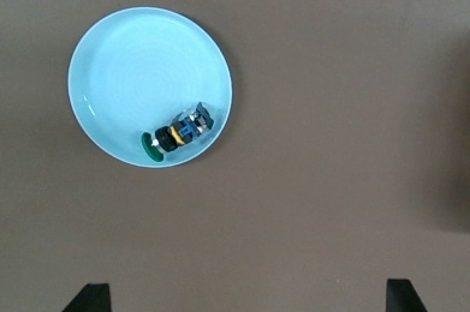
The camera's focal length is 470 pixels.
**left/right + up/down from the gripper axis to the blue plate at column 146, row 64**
Move 14.7 centimeters to the left and 8.7 centimeters up.

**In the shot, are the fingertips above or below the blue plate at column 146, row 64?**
The fingertips appear below the blue plate at column 146, row 64 in the shot.

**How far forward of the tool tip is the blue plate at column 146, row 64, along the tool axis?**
Estimated 38.2 centimeters.

